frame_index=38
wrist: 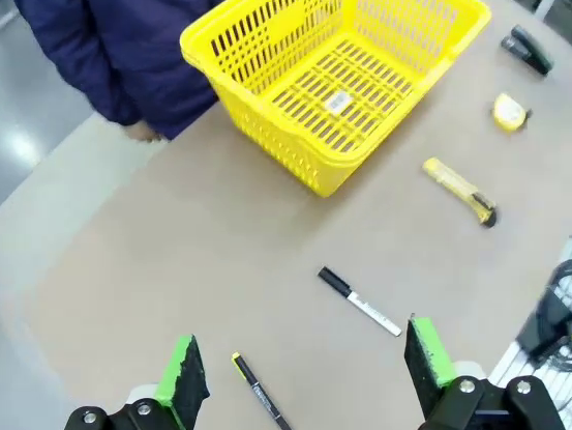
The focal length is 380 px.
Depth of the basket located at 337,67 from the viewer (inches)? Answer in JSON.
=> {"value_in": 24}
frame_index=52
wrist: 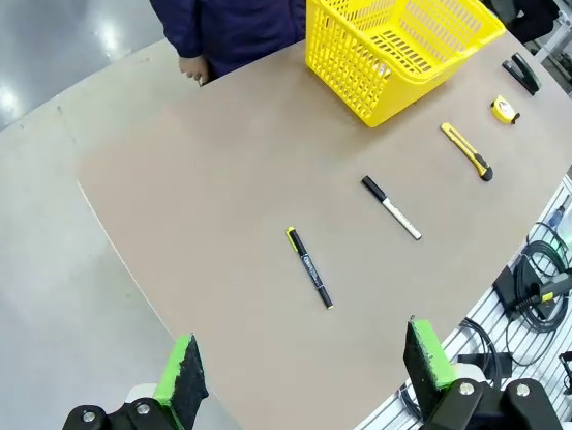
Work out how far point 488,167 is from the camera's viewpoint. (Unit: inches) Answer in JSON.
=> {"value_in": 26}
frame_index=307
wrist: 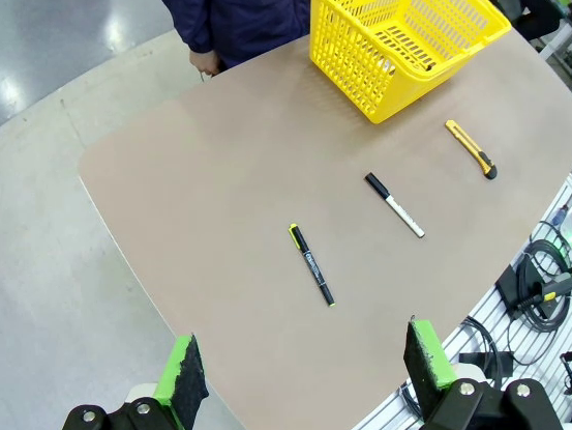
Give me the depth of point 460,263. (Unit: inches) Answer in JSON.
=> {"value_in": 23}
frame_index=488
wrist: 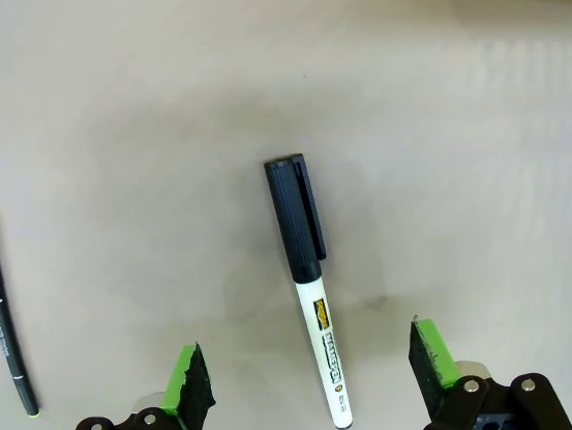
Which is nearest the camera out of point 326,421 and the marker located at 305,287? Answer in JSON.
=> {"value": "marker located at 305,287"}
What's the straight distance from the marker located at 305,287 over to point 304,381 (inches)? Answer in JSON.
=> {"value_in": 2}
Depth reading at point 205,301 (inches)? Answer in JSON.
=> {"value_in": 6}
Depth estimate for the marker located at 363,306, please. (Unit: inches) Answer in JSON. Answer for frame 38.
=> {"value_in": 19}
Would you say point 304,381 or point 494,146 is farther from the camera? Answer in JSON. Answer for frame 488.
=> {"value": "point 304,381"}
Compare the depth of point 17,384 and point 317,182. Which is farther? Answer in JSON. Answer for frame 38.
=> {"value": "point 17,384"}
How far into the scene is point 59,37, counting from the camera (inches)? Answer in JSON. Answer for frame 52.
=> {"value_in": 68}
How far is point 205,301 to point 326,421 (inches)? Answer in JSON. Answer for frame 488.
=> {"value_in": 4}
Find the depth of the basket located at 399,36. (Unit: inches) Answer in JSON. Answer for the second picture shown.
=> {"value_in": 30}
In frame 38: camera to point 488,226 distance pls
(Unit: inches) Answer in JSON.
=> {"value_in": 20}
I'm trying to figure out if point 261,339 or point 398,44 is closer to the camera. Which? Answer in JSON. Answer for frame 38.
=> {"value": "point 261,339"}
